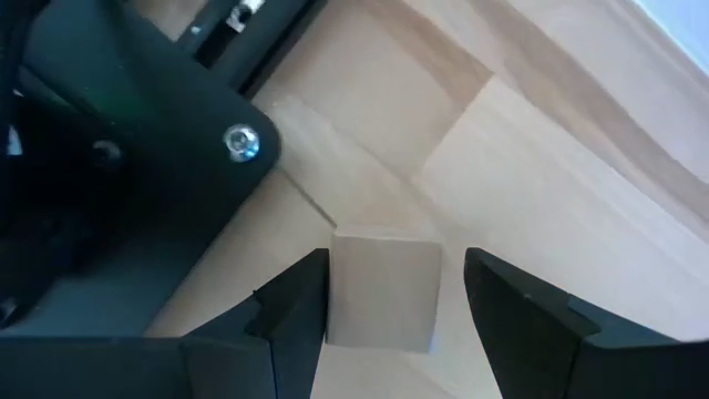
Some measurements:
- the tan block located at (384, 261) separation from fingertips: 13 millimetres
